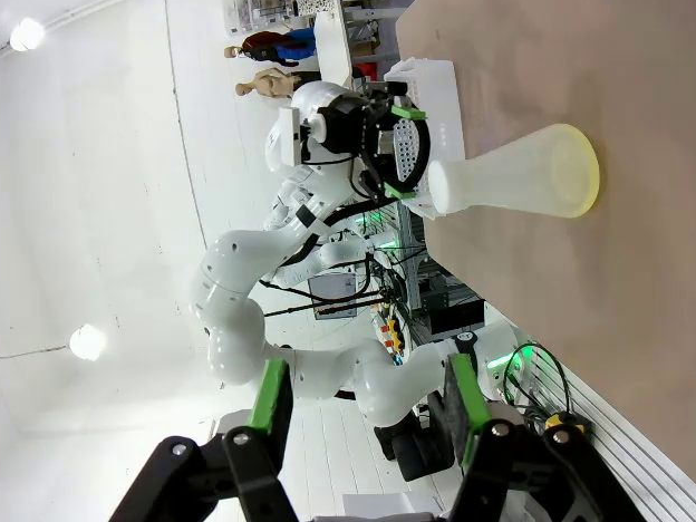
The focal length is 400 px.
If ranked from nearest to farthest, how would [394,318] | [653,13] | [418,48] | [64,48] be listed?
[653,13] < [418,48] < [394,318] < [64,48]

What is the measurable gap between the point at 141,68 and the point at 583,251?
14.230 feet

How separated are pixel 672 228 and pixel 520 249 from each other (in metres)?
0.29

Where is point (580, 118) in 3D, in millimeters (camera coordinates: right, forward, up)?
(245, 362, 152)

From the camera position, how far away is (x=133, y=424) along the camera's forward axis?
346.5 centimetres

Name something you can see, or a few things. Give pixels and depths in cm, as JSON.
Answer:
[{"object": "flask", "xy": [516, 175], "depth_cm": 32.9}]

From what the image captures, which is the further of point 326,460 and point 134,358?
point 134,358

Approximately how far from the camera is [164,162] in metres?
3.81

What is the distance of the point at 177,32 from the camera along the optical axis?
3.43m

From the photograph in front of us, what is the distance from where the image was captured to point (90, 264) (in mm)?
3904

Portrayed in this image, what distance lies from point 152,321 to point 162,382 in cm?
70.1

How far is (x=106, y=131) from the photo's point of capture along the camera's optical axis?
11.661ft

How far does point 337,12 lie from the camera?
58.52 inches

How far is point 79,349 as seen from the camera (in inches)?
152.60

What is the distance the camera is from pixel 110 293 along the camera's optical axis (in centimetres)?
405.3

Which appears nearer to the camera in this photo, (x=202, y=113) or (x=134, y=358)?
(x=202, y=113)

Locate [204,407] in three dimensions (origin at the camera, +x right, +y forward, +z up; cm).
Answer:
(-143.1, 368.4, -145.1)

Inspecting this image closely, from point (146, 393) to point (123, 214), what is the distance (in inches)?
76.59
